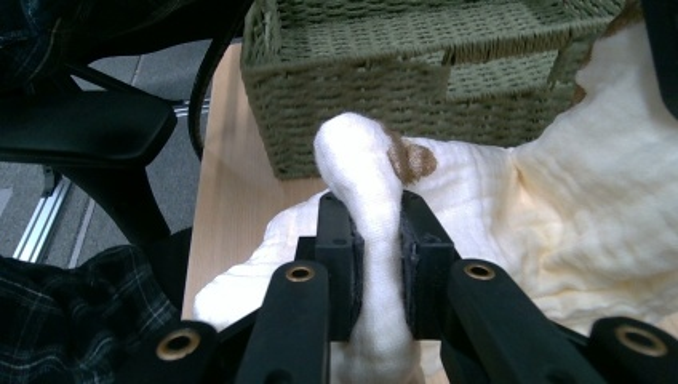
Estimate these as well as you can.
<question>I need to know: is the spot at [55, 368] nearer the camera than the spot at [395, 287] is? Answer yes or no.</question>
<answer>no</answer>
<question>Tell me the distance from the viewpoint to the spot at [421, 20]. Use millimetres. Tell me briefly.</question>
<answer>Its depth is about 459 millimeters.</answer>
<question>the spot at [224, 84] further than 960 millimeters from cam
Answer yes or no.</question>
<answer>no</answer>
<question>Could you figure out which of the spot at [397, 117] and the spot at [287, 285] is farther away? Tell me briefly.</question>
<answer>The spot at [397, 117] is the farther one.</answer>
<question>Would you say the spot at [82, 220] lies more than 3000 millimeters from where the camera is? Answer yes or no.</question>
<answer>no</answer>
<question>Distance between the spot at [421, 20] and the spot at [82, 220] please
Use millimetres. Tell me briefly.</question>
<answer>About 1241 millimeters.</answer>
